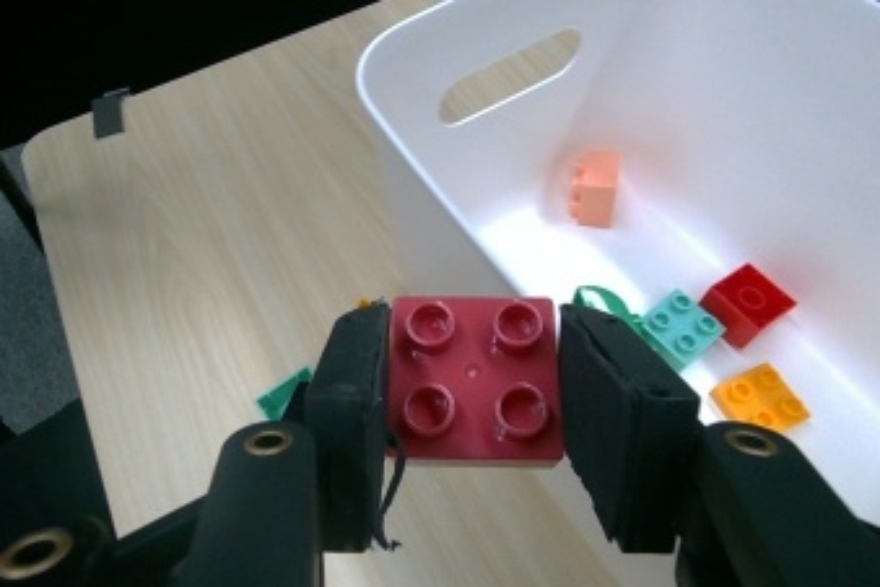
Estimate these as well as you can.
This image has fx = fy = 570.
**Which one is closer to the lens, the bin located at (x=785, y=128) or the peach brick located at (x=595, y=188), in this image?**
bin

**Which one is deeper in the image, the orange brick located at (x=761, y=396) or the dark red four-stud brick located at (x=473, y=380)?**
orange brick

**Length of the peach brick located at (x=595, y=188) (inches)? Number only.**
1.6

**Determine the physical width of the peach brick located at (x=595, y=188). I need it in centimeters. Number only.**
2.6

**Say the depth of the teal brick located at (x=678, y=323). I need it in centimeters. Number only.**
28.3

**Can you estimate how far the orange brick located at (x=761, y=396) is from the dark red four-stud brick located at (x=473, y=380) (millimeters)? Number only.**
233

